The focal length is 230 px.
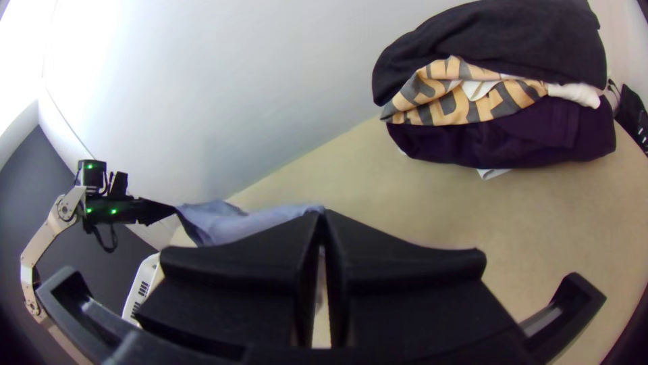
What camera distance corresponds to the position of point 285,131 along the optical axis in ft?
2.117

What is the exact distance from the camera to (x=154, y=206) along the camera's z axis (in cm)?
34.6

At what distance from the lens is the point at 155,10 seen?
1.350ft

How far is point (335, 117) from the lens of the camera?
611 millimetres

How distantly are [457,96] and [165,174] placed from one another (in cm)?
99.0

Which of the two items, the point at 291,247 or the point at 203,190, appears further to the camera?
the point at 203,190

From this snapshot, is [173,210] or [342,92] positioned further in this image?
[342,92]

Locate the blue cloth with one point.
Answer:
(236, 222)

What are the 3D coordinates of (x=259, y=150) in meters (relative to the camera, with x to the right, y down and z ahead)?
(-0.198, -0.014, 0.689)

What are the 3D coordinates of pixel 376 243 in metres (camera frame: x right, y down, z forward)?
(0.014, 0.023, 0.056)

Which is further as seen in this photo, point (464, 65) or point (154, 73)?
point (154, 73)

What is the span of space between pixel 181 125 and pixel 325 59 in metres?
0.499

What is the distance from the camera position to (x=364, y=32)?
0.474 meters

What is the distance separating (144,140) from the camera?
26.98 inches

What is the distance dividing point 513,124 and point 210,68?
64.0 cm

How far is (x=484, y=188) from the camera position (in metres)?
0.219

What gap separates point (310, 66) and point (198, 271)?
0.550m

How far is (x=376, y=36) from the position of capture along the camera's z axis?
478 mm
